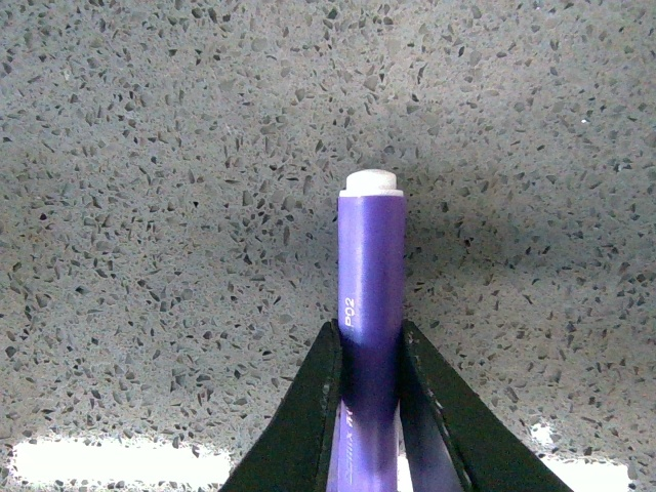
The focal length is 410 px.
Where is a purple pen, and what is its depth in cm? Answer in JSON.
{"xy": [370, 205], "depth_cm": 8.8}
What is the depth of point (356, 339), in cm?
9.1
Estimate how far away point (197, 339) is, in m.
0.105
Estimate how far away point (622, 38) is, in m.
0.095
